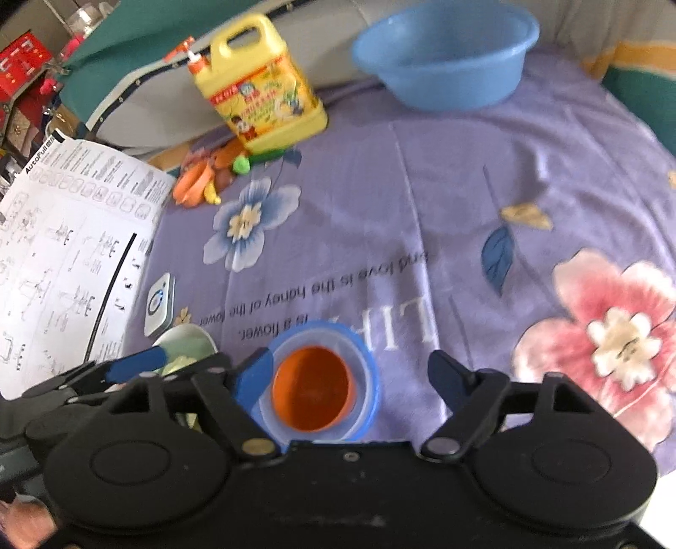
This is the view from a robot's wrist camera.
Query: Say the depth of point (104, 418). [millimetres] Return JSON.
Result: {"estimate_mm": 52}
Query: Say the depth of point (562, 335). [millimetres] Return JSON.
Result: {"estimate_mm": 189}
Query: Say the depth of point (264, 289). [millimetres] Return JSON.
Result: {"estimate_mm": 336}
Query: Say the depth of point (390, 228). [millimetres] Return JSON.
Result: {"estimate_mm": 306}
